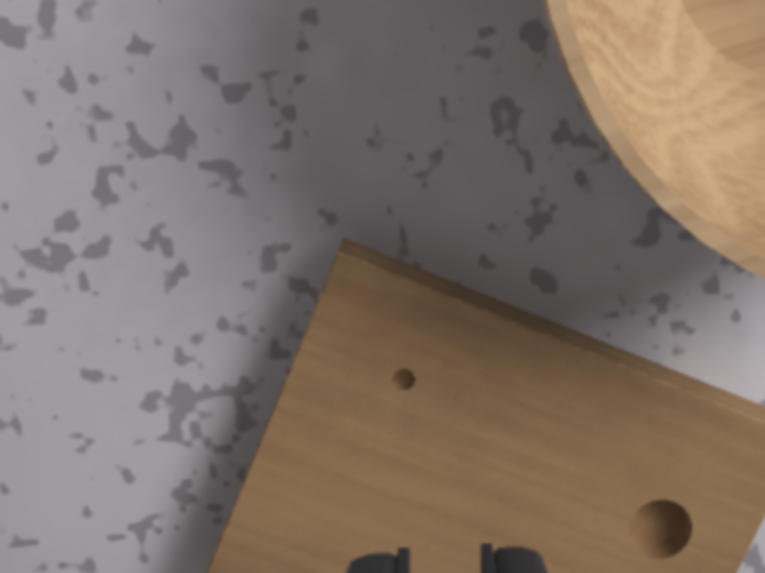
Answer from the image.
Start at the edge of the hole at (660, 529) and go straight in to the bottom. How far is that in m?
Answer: about 0.007 meters
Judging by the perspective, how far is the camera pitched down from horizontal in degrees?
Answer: about 75°
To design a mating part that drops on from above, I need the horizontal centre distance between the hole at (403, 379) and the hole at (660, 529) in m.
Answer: about 0.068 meters
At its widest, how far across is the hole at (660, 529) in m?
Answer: about 0.015 meters
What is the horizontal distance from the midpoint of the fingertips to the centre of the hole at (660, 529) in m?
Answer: about 0.072 meters
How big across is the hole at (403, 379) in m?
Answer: about 0.005 meters
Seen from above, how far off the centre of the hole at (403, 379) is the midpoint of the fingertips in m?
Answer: about 0.017 meters
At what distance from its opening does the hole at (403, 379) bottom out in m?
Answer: about 0.003 meters
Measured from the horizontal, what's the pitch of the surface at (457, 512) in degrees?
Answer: about 0°
